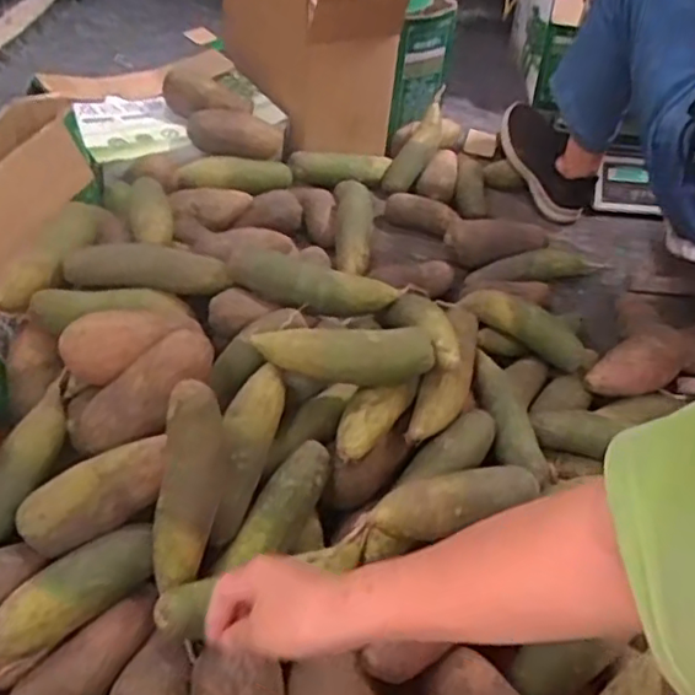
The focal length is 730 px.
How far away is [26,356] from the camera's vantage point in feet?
2.694

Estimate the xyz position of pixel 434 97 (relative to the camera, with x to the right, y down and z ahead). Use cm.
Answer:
(16.9, -48.9, 143.4)

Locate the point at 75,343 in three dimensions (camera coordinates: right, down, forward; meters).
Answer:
(-0.289, -0.005, 0.777)

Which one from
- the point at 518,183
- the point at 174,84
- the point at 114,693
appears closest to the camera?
the point at 114,693

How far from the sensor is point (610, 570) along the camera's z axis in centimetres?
34.8

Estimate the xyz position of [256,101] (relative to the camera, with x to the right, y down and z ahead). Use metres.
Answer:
(-0.169, -0.454, 1.352)

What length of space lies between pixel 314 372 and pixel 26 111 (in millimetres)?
563

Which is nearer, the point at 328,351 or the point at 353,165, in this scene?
the point at 328,351

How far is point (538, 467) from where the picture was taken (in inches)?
30.89

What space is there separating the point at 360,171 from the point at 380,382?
0.707 metres

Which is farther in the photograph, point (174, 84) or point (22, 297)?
point (174, 84)

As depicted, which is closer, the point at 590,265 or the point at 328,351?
the point at 328,351

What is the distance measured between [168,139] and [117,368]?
22.87 inches

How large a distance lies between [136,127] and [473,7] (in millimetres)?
1208

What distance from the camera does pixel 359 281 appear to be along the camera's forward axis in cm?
87.9

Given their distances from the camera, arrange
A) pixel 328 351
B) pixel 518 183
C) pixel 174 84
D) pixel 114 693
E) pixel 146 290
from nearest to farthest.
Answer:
pixel 114 693 < pixel 328 351 < pixel 146 290 < pixel 174 84 < pixel 518 183

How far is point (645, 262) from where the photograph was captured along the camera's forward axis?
1300 millimetres

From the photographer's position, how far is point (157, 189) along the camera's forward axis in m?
0.980

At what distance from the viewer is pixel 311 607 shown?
1.511ft

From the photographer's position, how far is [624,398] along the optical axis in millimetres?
976

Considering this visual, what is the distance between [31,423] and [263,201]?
1.853 ft

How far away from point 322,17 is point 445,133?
1.101 feet

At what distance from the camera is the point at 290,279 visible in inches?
34.00
